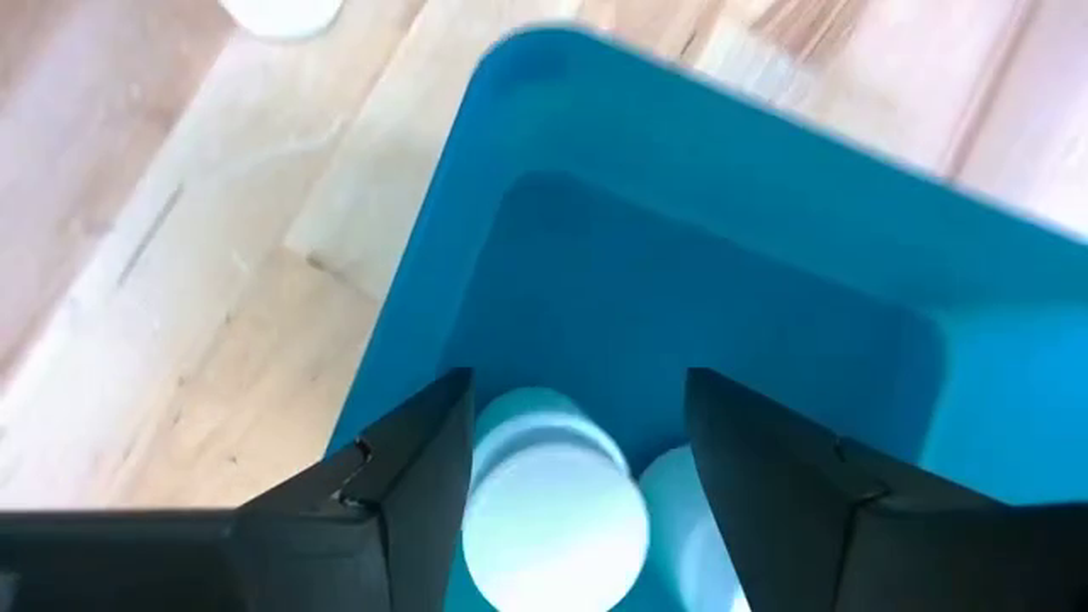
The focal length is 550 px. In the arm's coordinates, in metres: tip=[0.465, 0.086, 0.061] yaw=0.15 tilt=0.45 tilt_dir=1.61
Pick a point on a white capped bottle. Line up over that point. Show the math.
White capped bottle: at (553, 509)
Going straight down, the gripper lands at: (563, 380)
Error right in the image ≈ -0.009 m
Error up in the image ≈ -0.019 m
Image right, in the arm's axes = (cos(yaw), sin(yaw)) = (cos(0.15), sin(0.15)) = (0.989, 0.149)
Image up, in the arm's axes = (-sin(yaw), cos(yaw)) = (-0.149, 0.989)
Move = error right × image right + error up × image up = -0.009 × (0.989, 0.149) + (-0.019) × (-0.149, 0.989) = (-0.006, -0.020) m
Target = tip + move = (0.465, 0.086) + (-0.006, -0.020) = (0.459, 0.066) m
Distance to move = √((-0.006)² + (-0.020)²) = 0.021 m
Lined up already (within 0.02 m)? 0.021 ≥ 0.02, so no
